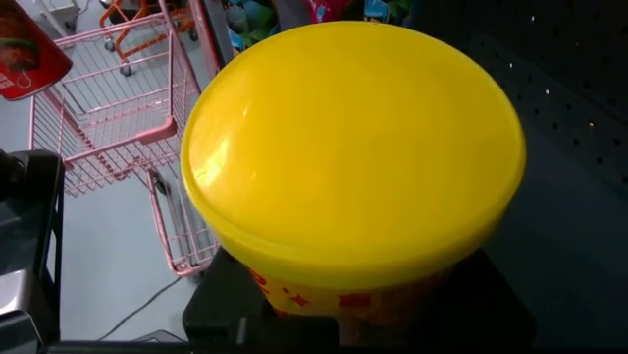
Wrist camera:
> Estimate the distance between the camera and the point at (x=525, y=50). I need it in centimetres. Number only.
32.6
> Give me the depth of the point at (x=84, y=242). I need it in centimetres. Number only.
152.5
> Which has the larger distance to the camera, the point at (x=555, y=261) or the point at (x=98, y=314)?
point at (x=98, y=314)
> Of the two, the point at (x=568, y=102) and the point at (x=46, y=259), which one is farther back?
point at (x=46, y=259)
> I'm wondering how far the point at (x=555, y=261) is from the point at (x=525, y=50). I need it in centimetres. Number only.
20.6
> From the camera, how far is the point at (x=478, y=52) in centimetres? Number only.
38.8
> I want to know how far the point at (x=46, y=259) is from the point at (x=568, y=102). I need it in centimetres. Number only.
64.1
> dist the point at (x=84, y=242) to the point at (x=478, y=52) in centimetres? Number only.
177.2
